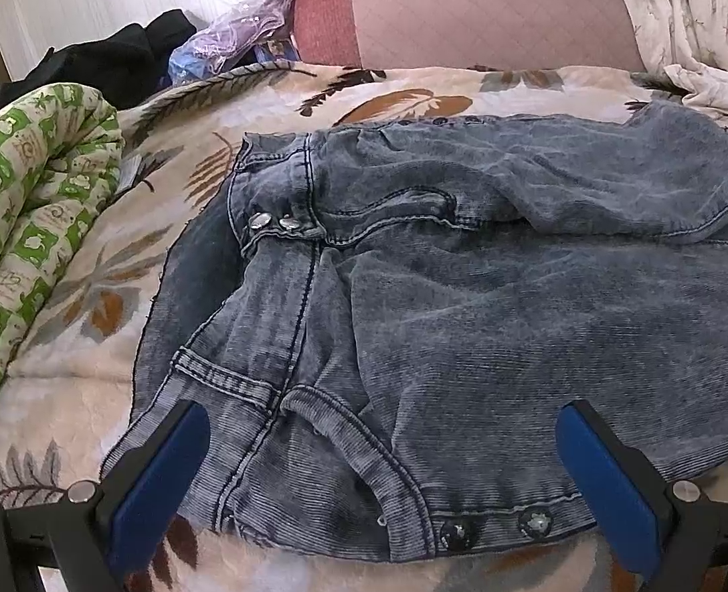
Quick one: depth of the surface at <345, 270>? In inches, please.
approximately 9in
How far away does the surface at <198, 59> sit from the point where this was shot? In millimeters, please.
approximately 511mm
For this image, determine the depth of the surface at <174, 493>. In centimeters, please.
approximately 9cm
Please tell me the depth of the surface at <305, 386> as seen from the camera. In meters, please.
approximately 0.18m
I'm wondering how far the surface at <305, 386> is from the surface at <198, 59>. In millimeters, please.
approximately 561mm
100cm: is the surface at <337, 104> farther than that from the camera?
no
